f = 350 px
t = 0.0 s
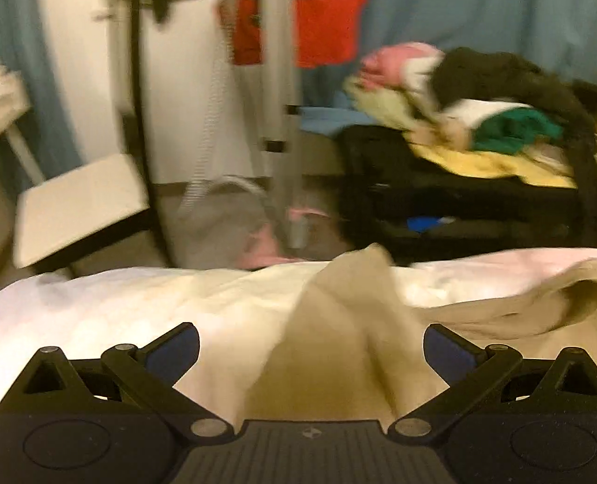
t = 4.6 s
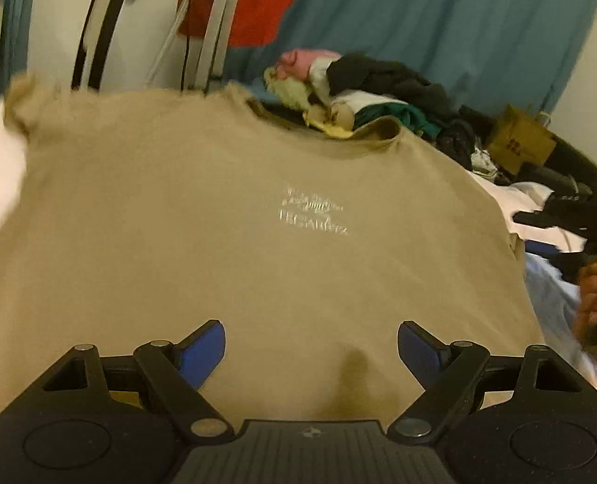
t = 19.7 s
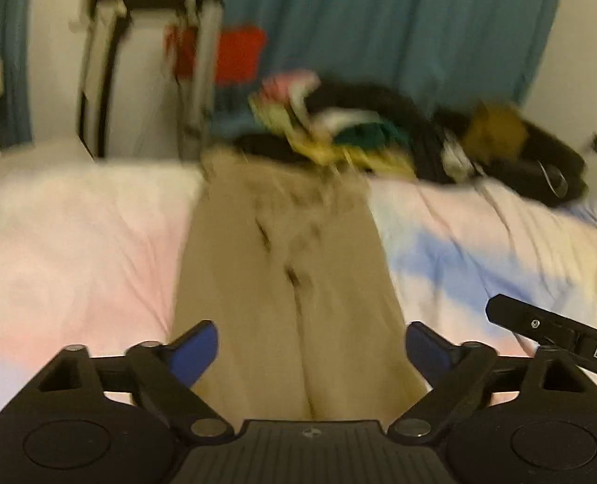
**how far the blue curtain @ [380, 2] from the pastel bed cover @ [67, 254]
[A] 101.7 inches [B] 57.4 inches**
B

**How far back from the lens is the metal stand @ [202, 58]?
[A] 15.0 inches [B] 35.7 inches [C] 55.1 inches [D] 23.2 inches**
B

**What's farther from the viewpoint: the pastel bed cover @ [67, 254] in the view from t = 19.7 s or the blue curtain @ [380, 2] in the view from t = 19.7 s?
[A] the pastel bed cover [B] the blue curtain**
B

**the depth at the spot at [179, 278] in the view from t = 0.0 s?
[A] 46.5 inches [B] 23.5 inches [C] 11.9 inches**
C

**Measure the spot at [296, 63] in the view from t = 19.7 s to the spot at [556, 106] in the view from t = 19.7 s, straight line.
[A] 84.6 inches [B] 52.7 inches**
B

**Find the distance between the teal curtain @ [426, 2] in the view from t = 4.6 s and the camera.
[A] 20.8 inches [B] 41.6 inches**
B

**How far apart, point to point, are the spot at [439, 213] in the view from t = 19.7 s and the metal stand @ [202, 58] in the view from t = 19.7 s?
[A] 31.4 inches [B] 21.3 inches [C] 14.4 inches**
A

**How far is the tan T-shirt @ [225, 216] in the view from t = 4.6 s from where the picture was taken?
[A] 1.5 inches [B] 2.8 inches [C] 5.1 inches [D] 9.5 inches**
D

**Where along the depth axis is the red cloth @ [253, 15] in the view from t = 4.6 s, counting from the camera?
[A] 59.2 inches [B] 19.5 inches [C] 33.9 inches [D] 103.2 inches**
C

